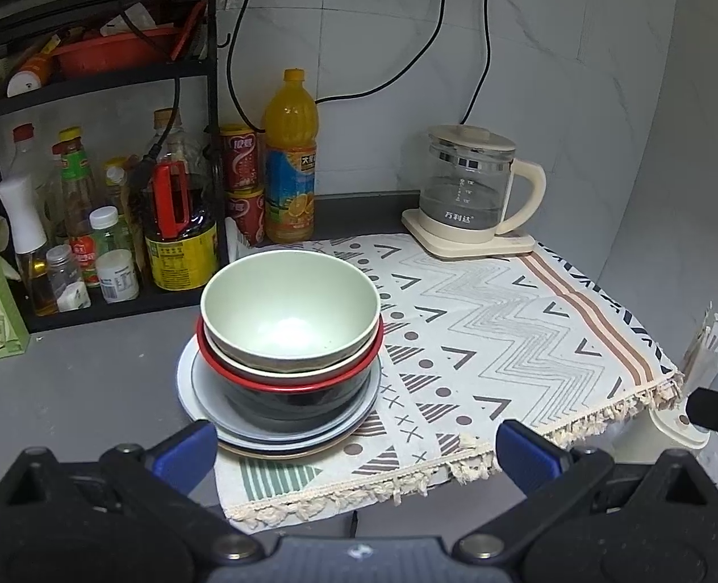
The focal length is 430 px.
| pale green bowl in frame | Yes |
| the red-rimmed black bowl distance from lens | 32.1 cm |
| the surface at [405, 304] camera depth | 57.7 cm |
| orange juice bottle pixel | [289, 160] |
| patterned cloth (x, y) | [489, 330] |
